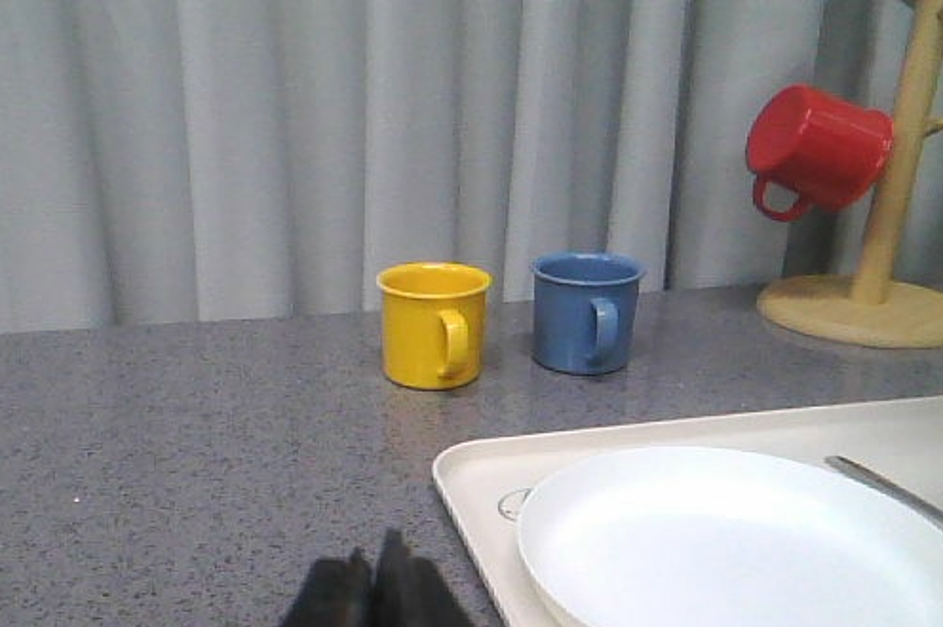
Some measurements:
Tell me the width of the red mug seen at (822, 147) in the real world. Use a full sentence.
The physical width of the red mug seen at (822, 147) comes out to 9.7 cm.
